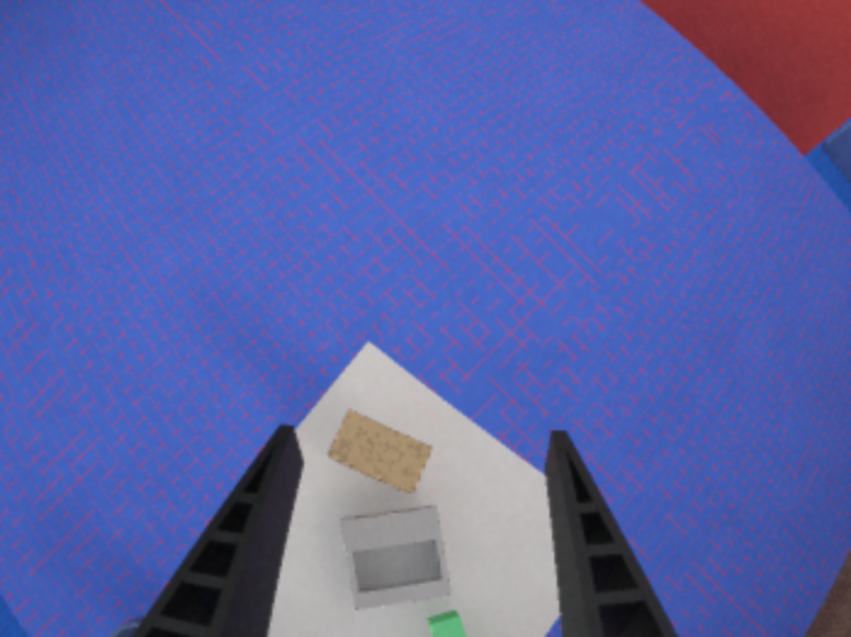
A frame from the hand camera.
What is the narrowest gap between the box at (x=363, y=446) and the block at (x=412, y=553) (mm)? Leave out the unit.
17

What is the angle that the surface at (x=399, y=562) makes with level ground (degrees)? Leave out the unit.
0

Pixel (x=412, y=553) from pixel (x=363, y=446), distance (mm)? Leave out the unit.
137

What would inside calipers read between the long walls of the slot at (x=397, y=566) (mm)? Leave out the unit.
33

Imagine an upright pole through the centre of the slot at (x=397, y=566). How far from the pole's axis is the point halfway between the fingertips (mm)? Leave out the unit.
80

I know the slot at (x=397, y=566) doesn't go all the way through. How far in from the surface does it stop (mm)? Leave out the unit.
15

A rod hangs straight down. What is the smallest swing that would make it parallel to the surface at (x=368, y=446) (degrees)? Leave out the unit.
90

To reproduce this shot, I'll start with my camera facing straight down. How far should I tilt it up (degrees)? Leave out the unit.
19

